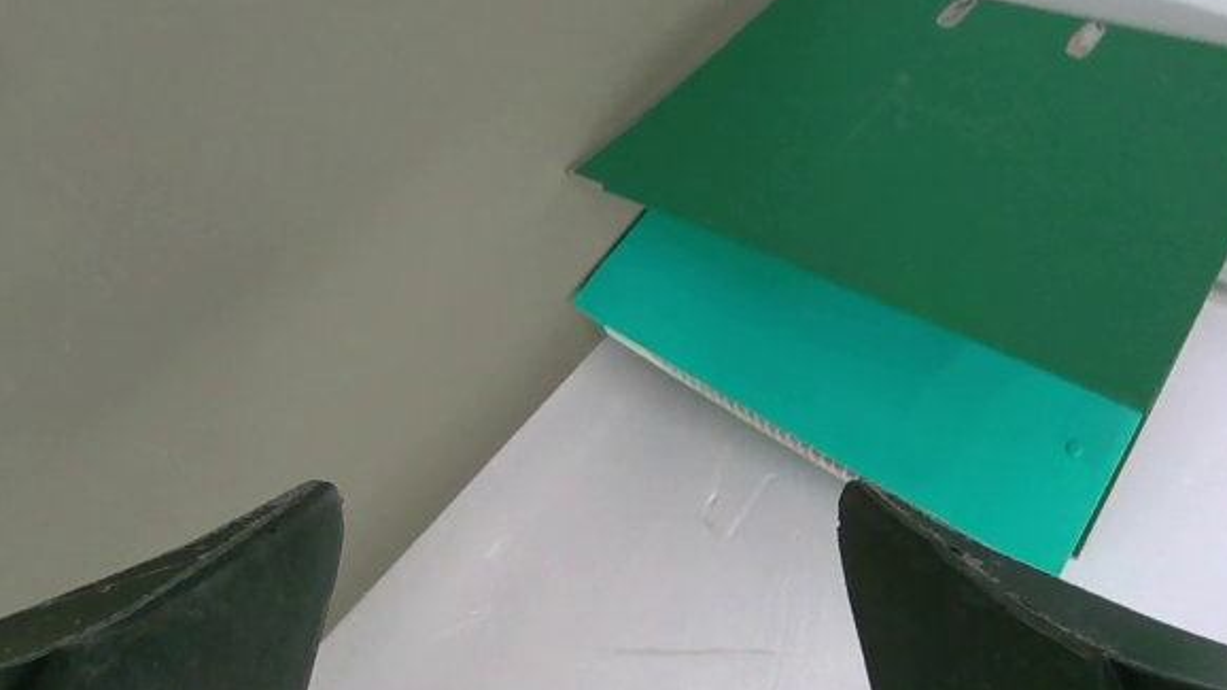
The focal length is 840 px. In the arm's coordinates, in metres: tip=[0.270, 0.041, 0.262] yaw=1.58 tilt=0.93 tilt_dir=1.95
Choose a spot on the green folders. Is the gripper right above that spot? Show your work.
Green folders: at (949, 162)
Where the gripper would land: (18, 184)
Gap right in the image: about 0.367 m
Gap up in the image: about -0.042 m, ignoring height (the point only appears above the landing spot because of the viewpoint)
Image right, in the arm's axes = (cos(yaw), sin(yaw)) = (cos(1.58), sin(1.58)) = (-0.009, 1.000)
Image up, in the arm's axes = (-sin(yaw), cos(yaw)) = (-1.000, -0.009)
Move = gap right * image right + gap up * image up = 0.367 * (-0.009, 1.000) + (-0.042) * (-1.000, -0.009) = (0.039, 0.367) m
Goal = tip + move = (0.270, 0.041) + (0.039, 0.367) = (0.309, 0.408) m
Distance to move = sqrt(0.039^2 + 0.367^2) = 0.369 m
Lined up (within 0.02 m)? 0.369 >= 0.02, so no
